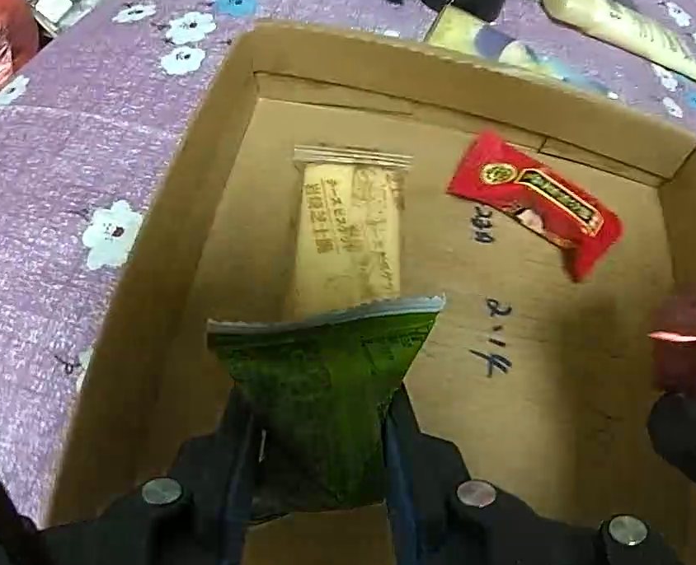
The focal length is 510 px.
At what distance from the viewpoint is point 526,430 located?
0.152 metres

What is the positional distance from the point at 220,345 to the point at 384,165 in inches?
4.13

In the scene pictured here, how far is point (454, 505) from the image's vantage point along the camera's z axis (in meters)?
0.078

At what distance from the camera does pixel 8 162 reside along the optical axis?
166 millimetres

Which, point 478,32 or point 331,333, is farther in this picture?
point 478,32

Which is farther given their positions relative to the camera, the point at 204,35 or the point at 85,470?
the point at 204,35

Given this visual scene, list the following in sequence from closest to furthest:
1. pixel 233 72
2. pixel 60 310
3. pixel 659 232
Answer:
pixel 60 310 → pixel 233 72 → pixel 659 232

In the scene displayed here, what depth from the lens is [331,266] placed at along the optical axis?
15.8 cm

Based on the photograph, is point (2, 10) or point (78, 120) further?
point (2, 10)

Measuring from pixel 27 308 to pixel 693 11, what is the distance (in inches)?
21.28

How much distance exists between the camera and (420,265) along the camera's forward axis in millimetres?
172

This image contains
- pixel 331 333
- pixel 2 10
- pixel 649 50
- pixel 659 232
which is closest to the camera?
pixel 331 333

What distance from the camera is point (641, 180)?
0.204 metres

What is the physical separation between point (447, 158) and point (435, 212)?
2.7cm

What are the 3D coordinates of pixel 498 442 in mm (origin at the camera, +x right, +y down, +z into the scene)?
(48, 50, 149)

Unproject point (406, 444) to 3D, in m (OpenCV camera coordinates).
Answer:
(0.012, 0.032, 0.096)

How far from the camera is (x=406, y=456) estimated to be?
0.092m

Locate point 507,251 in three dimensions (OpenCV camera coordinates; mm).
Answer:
(58, -11, 179)

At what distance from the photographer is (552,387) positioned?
15.9 cm

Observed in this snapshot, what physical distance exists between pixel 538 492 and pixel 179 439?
11.2 cm

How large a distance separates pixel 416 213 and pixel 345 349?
0.090 metres

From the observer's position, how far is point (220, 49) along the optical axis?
0.673 feet

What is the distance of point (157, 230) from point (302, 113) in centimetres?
8.6
